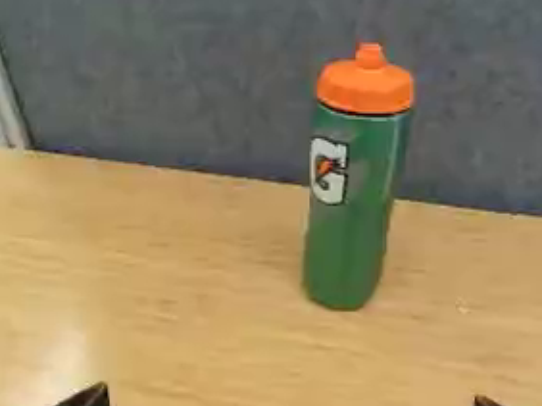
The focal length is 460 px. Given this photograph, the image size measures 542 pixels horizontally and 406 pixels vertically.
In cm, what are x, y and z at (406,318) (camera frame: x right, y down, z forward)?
(12.7, 10.7, 41.3)

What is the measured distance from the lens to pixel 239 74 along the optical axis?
1.997ft

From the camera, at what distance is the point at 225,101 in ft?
2.063

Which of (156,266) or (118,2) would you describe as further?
(118,2)

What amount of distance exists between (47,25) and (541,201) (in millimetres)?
661

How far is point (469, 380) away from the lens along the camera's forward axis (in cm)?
35.0

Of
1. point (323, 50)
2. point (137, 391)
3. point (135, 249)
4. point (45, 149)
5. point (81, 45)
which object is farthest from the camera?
point (45, 149)

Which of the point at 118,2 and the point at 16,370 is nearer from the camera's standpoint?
the point at 16,370

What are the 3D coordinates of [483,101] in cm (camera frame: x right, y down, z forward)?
(24.6, -11.5, 55.5)

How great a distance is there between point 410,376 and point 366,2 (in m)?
0.397

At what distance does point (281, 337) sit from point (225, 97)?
34.9cm

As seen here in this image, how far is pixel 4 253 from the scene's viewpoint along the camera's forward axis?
0.488 metres

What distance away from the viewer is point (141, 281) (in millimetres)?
452

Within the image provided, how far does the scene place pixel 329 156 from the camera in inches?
13.82

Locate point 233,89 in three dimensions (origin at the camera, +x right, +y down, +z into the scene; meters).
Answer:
(-0.046, -0.137, 0.619)

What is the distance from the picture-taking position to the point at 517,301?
43.6 cm

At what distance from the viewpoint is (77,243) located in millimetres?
506

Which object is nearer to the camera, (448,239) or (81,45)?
(448,239)

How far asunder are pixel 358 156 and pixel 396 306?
16.6 centimetres

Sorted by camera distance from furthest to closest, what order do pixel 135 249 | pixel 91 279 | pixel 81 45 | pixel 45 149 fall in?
pixel 45 149
pixel 81 45
pixel 135 249
pixel 91 279

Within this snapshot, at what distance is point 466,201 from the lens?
615 mm

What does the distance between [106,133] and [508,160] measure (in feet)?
1.770

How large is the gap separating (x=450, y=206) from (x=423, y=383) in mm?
303
